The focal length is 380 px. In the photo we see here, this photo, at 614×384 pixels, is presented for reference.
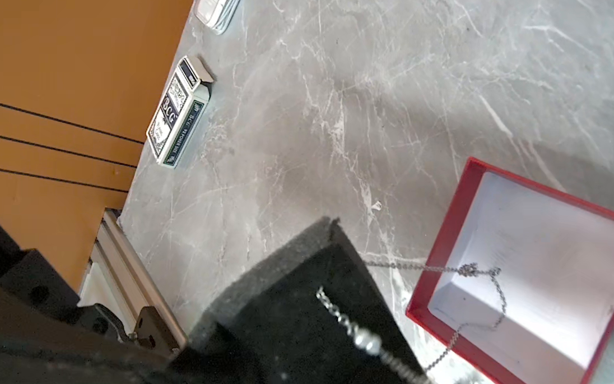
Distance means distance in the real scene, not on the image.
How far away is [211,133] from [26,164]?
0.896 ft

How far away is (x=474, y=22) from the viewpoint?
21.5 centimetres

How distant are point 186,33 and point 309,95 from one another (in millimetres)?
275

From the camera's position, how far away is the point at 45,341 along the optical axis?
10.3cm

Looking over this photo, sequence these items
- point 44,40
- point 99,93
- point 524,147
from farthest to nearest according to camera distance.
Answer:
point 99,93
point 44,40
point 524,147

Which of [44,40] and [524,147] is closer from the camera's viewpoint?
[524,147]

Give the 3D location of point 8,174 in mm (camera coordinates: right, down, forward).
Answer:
(-350, -18, 547)

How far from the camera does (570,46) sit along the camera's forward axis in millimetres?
171

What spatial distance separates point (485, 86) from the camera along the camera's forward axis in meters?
0.203

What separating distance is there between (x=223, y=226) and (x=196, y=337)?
0.286 m

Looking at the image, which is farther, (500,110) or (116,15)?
(116,15)

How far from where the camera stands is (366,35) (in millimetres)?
282

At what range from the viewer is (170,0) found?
565 mm

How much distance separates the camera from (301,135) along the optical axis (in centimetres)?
31.9

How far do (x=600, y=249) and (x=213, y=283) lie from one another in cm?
31.9

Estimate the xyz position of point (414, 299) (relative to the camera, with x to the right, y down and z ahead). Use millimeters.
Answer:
(56, 51, 183)

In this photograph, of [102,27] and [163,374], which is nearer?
[163,374]

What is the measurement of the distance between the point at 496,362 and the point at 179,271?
338 millimetres

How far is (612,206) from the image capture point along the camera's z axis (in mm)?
145

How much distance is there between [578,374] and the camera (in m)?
0.144

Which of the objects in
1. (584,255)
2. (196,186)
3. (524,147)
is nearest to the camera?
(584,255)

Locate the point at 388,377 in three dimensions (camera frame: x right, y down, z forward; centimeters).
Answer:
(2.4, 4.9, 10.3)

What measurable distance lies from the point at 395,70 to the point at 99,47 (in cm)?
43.5
